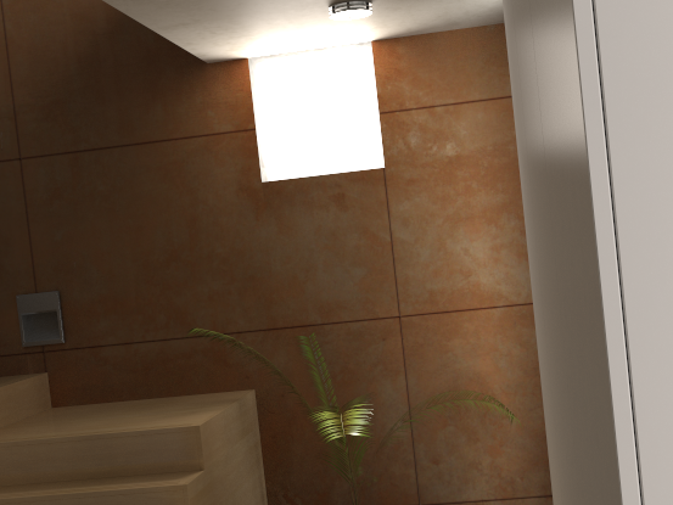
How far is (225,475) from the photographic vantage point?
15.0 ft

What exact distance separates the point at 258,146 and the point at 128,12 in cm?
130

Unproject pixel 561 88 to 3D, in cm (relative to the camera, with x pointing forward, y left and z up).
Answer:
(136, -28, 21)

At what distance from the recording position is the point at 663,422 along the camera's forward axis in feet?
3.62

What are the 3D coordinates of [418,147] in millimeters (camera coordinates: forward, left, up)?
(5126, -386, 493)

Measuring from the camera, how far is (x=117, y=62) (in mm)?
5331

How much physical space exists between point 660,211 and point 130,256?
4451mm

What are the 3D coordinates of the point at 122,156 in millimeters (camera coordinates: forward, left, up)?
(5338, 1053, 471)

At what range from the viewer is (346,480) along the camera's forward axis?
480 cm

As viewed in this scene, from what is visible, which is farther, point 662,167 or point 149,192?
point 149,192

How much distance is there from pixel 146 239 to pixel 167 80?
2.55ft

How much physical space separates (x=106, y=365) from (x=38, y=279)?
553 millimetres

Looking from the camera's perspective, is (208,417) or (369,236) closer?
(208,417)

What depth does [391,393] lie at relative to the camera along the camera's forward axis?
5164 mm

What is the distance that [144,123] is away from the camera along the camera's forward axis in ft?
17.4

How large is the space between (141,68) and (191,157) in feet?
1.64

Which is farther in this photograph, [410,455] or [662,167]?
[410,455]

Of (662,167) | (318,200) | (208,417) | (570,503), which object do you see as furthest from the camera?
(318,200)

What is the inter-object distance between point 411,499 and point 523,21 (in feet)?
11.2

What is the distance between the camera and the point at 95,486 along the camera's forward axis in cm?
419

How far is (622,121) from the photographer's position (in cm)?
110

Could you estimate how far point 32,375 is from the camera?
5347 mm

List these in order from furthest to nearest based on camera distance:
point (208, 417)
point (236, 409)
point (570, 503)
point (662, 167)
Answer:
point (236, 409) → point (208, 417) → point (570, 503) → point (662, 167)
